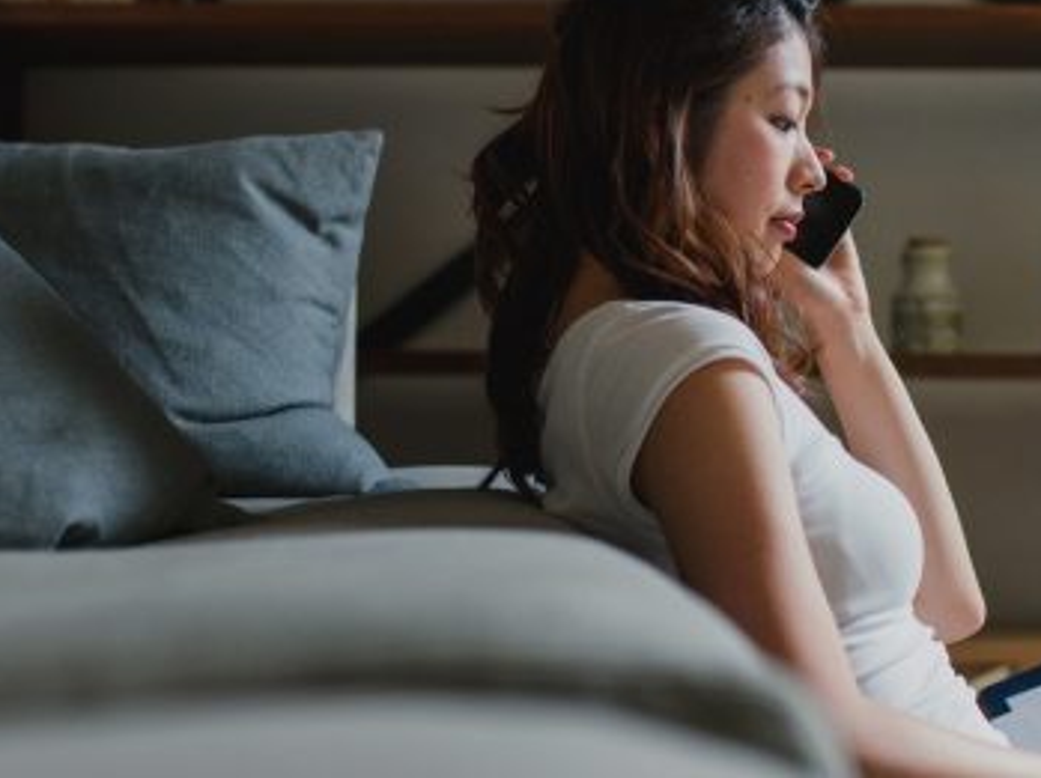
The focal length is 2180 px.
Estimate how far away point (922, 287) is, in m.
2.939
